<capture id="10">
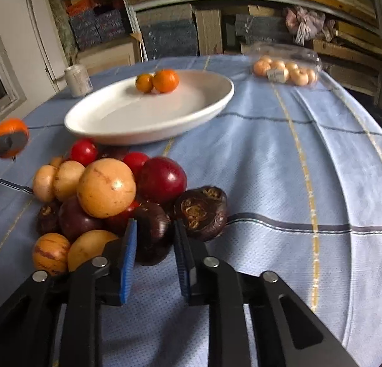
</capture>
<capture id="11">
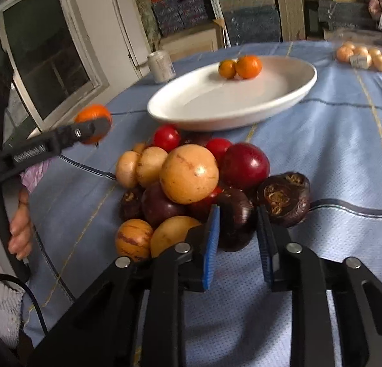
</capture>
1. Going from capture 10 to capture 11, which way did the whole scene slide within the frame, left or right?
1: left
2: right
2
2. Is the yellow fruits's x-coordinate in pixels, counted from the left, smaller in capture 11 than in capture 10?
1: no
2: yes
1
